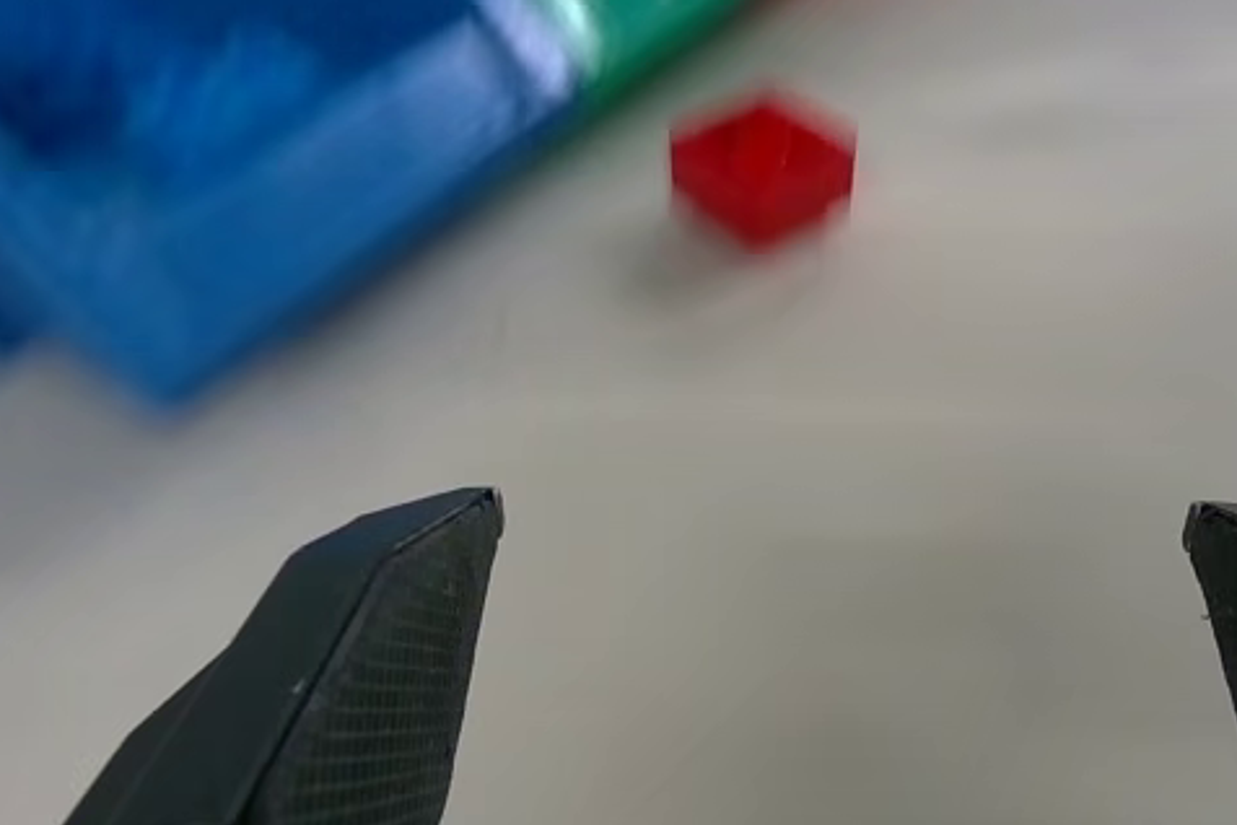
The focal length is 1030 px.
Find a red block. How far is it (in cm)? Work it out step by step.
Location: (763, 164)
Opposite edges: (690, 209), (843, 127)
Size in pixels = sqrt((843 - 690)^2 + (209 - 127)^2) = 174 px
True size ≈ 4.1 cm
Distance from the camera = focal length * true size / size in pixels = 1030 * 4.1 / 174 = 24.3 cm
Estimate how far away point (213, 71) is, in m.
0.27
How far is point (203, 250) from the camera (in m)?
0.18
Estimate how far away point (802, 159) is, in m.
0.24
